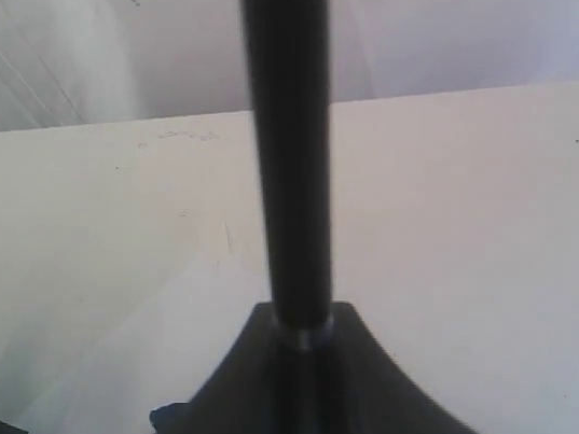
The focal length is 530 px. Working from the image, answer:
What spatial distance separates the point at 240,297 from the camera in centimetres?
39.0

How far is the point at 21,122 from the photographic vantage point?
78.5 cm

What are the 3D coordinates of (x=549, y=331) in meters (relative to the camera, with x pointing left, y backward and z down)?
(-0.151, -0.312, 0.066)

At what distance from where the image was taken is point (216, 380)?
0.282 feet

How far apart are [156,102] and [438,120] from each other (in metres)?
0.364

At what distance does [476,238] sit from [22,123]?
0.686 metres

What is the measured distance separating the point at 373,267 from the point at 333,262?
3.0cm

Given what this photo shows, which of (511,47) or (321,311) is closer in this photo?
(321,311)

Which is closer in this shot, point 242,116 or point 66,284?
point 66,284

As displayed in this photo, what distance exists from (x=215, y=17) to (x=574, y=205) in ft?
1.258

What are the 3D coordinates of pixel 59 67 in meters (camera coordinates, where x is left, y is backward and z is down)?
(0.291, -0.677, -0.190)

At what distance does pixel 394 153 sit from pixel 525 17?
0.608ft

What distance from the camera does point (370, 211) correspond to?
0.406 meters

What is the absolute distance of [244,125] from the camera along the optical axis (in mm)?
522

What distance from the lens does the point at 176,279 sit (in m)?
0.419

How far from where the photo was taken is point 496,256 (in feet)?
1.154

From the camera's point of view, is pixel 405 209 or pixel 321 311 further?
pixel 405 209

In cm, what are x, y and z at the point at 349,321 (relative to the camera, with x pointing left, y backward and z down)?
(-1.2, -10.6, 2.1)

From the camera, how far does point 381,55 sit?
54.4cm

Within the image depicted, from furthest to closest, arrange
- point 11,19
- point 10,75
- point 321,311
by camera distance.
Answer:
point 10,75
point 11,19
point 321,311

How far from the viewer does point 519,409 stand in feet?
0.954

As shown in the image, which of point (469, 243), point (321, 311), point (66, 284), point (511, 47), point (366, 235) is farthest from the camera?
point (511, 47)

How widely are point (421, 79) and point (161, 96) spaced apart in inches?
12.19
